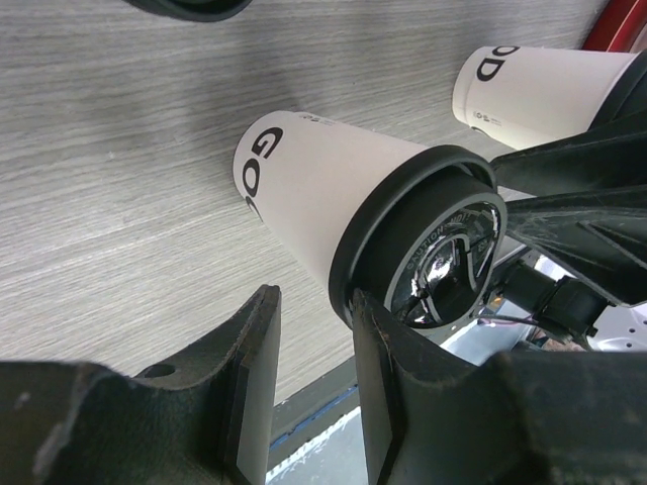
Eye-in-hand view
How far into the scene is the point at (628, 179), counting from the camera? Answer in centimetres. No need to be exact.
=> 18
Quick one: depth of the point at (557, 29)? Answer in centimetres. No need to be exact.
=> 37
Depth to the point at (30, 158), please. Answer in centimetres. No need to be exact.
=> 16
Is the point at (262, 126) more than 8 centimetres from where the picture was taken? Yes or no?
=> Yes.
